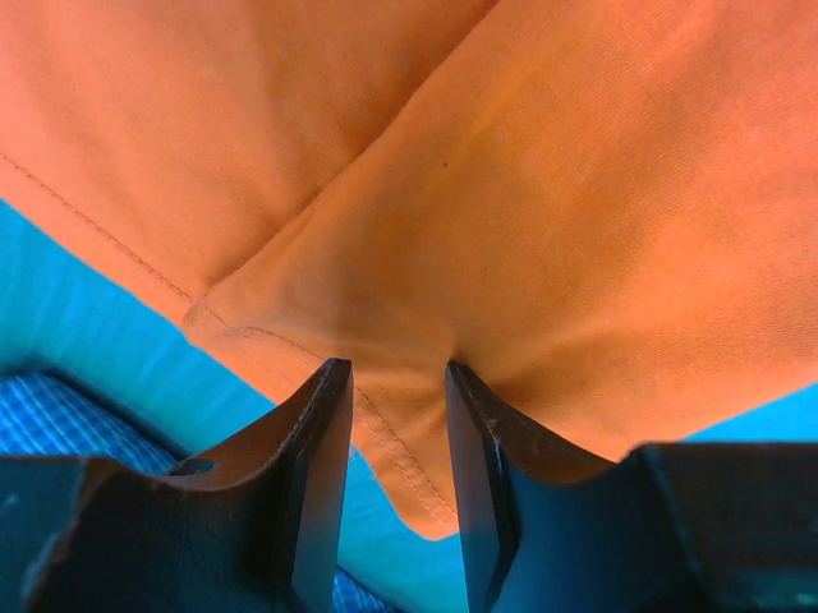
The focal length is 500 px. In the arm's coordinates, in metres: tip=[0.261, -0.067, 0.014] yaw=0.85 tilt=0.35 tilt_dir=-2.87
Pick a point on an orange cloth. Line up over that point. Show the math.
Orange cloth: pixel (552, 194)
Spot straight below the gripper: (401, 364)
Error right in the image ≈ 0.034 m
Error up in the image ≈ 0.060 m
Image right, in the arm's axes = (cos(yaw), sin(yaw)) = (cos(0.85), sin(0.85)) = (0.660, 0.751)
Image up, in the arm's axes = (-sin(yaw), cos(yaw)) = (-0.751, 0.660)
Move = error right · image right + error up · image up = 0.034 · (0.660, 0.751) + 0.060 · (-0.751, 0.660) = (-0.023, 0.065) m
New position = tip + move = (0.261, -0.067) + (-0.023, 0.065) = (0.238, -0.002) m
Distance to move = √((-0.023)² + 0.065²) = 0.069 m
Lined up already (within 0.02 m)? 0.069 ≥ 0.02, so no
